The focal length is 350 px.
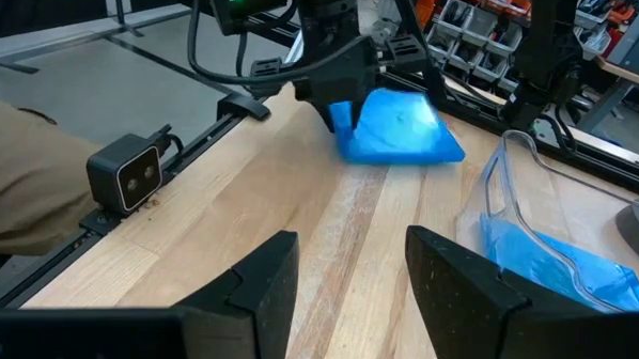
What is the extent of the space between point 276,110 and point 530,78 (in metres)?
0.382

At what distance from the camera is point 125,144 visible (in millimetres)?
262

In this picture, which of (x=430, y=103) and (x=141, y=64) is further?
(x=141, y=64)

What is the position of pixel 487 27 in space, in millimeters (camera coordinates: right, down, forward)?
(900, -814, 1844)

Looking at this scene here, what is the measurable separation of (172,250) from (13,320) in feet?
0.813

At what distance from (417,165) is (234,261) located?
0.269 metres

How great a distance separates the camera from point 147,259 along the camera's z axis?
0.839 ft

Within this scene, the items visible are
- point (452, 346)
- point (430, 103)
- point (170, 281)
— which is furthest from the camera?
point (430, 103)

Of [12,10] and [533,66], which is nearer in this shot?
[533,66]

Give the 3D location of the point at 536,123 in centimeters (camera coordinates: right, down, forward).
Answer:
(36.9, -9.5, 58.5)

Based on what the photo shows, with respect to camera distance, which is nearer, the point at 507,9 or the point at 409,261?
the point at 409,261

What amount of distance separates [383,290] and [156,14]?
2822mm

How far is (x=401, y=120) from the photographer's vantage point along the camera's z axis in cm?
47.6

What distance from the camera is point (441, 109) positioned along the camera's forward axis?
578mm

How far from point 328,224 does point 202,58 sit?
2169 millimetres

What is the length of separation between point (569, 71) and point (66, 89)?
196.6cm

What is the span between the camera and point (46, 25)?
6.108 ft

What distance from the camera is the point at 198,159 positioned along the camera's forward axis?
0.347 metres

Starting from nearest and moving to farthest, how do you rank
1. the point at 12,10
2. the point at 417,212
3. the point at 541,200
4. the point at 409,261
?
the point at 409,261 → the point at 417,212 → the point at 541,200 → the point at 12,10

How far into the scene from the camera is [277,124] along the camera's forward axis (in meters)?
0.428

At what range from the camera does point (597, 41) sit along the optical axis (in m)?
1.668

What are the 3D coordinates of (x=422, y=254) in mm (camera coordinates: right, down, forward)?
(28, 20, 93)

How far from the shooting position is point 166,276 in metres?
0.250
